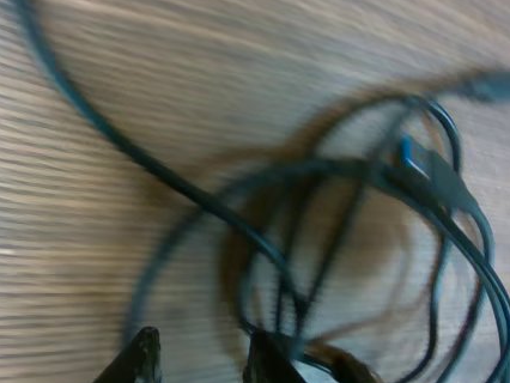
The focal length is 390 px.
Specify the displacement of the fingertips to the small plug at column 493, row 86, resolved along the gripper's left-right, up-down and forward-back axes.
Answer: 11.3 cm to the right / 5.0 cm up / 8.8 cm forward.
